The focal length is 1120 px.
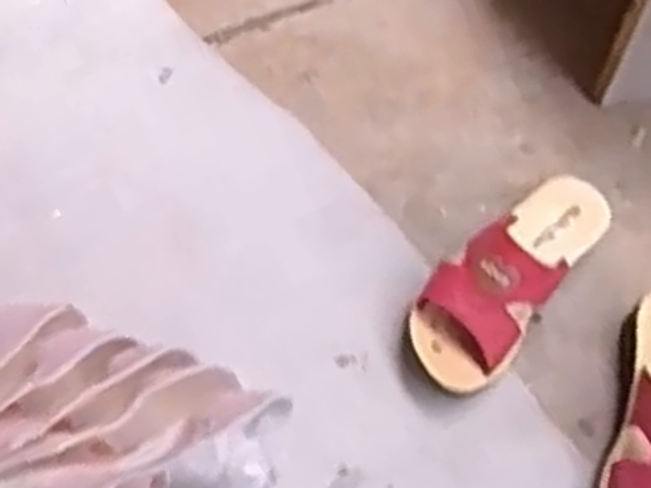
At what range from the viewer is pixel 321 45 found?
3.525 feet

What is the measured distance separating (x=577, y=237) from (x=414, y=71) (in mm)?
222

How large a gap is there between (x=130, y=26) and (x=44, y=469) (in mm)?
596

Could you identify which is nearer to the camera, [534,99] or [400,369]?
[400,369]

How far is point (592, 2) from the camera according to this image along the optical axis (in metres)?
1.145

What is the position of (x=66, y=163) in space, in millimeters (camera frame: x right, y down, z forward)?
(-231, -72, 973)

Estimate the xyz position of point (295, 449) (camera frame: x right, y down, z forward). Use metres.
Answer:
(-0.027, 0.161, 0.895)

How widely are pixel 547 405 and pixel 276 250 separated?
0.253m

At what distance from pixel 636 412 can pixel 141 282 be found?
15.81 inches

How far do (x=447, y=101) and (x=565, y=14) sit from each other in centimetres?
16.1

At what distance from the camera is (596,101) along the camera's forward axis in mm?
1083

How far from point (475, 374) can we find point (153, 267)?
273mm

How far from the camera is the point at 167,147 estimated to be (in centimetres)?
98.3

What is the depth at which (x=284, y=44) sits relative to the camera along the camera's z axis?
1.066 metres

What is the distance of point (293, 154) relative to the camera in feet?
3.330

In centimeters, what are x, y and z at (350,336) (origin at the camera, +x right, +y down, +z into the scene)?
(1.7, 7.4, 92.7)

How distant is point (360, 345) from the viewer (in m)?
0.927

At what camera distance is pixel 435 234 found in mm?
1013

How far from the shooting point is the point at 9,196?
0.950 m
